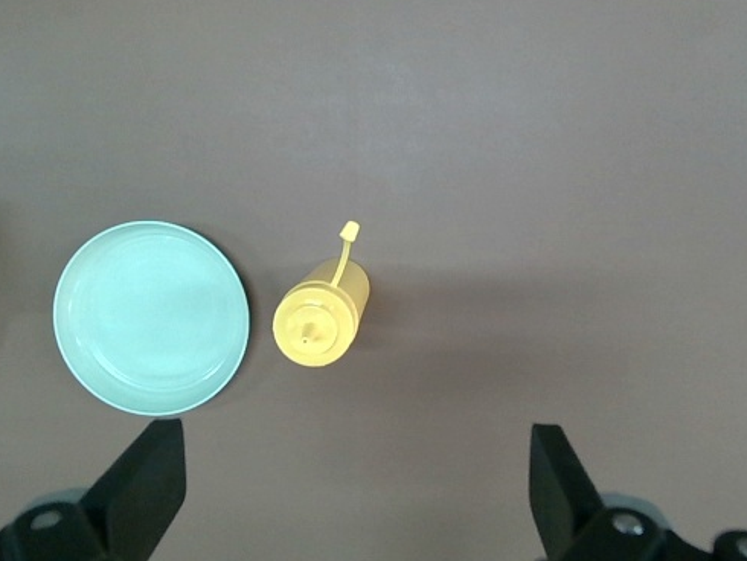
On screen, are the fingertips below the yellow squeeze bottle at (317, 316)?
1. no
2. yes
2
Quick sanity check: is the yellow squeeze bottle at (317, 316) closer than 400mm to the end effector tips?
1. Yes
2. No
1
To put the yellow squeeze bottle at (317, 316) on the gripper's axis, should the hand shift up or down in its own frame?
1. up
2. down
2
